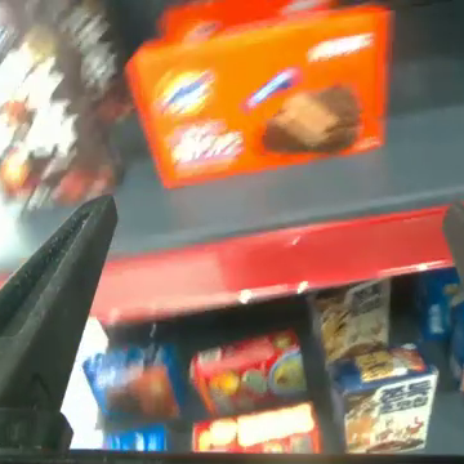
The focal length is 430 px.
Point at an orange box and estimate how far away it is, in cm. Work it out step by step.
Position in the image: (262, 98)
Opposite edges: (140, 118), (386, 74)
Size in the image = √((386 − 140)² + (118 − 74)²) = 250 px
Actual size ≈ 18.2 cm
Distance = focal length × actual size ÷ size in the image = 430 × 18.2 ÷ 250 = 31.3 cm
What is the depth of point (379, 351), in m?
0.500
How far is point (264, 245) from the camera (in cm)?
28.0
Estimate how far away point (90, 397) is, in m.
0.657
